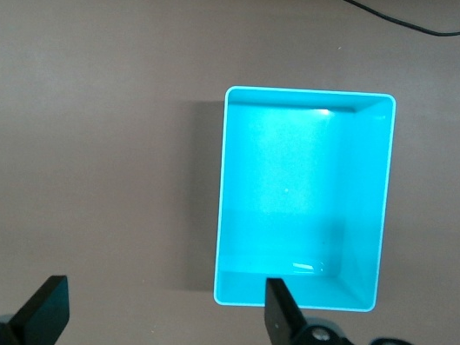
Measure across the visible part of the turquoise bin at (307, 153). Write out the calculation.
Actual size ≈ 25.1 cm
Opposite edges: (220, 194), (385, 204)
Size in the image = √((385 - 220)² + (204 - 194)²) = 165 px
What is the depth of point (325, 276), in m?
0.585
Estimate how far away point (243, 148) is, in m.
0.578
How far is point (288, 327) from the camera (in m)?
0.114
